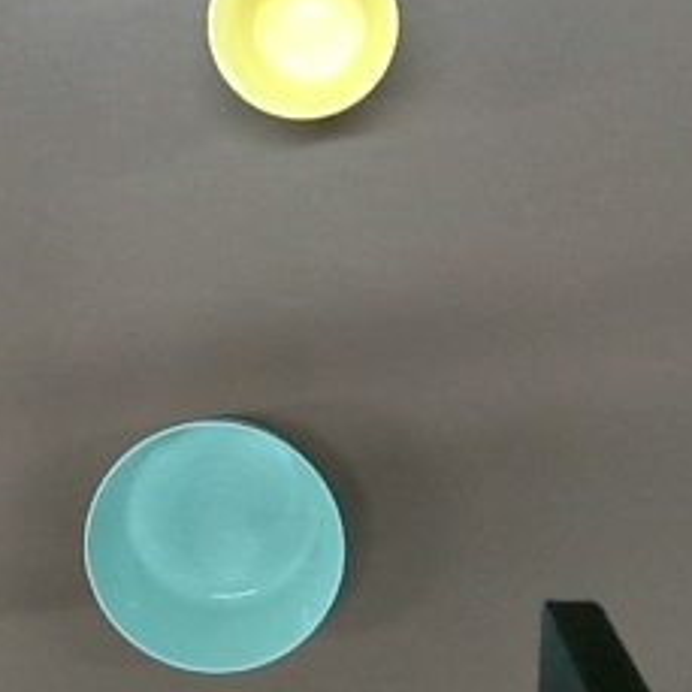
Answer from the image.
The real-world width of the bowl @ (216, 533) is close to 4.8 inches.
